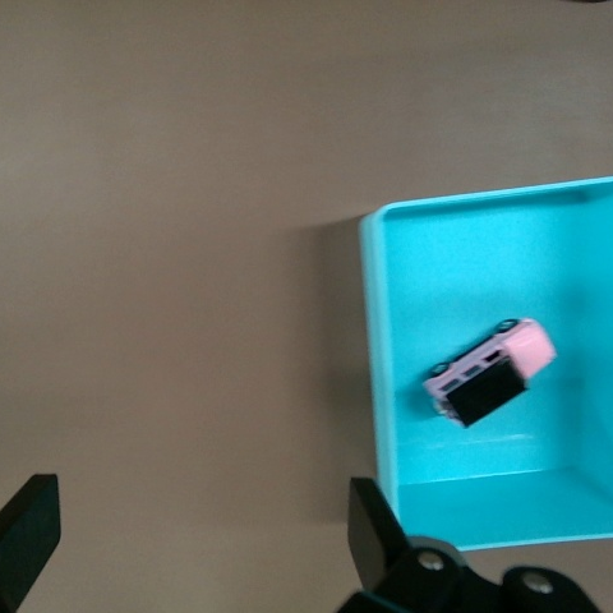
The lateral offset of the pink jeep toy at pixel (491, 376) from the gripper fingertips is 25.4 cm to the right.
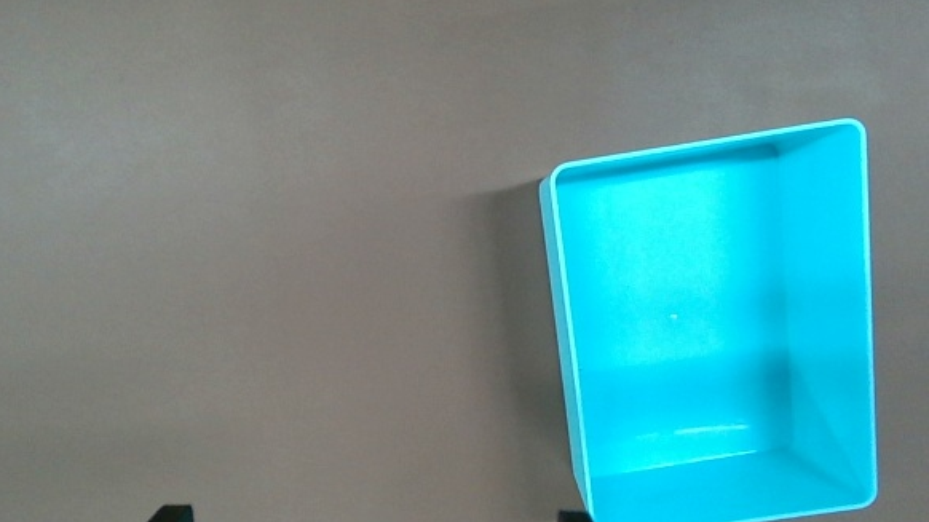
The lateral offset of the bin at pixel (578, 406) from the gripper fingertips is 14.4 cm to the right.
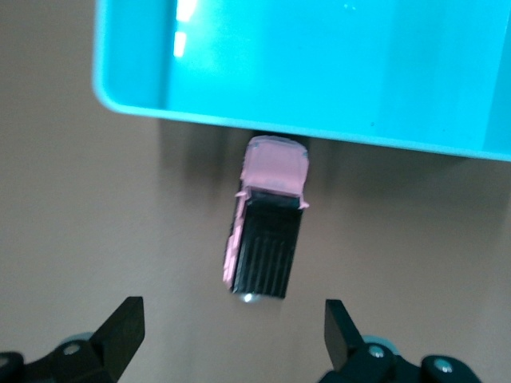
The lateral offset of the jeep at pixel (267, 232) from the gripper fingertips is 1.9 cm to the right.
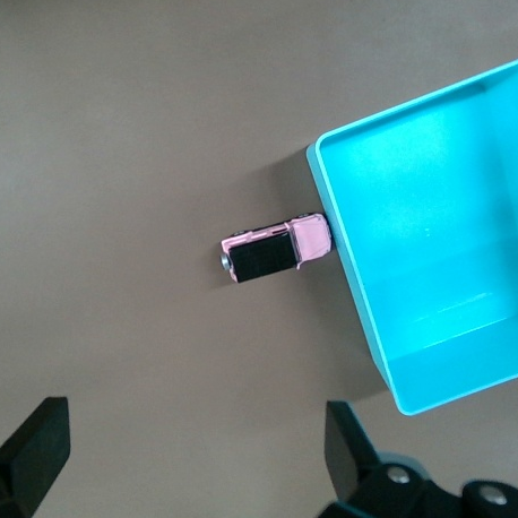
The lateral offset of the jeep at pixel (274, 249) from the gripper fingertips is 6.4 cm to the right.
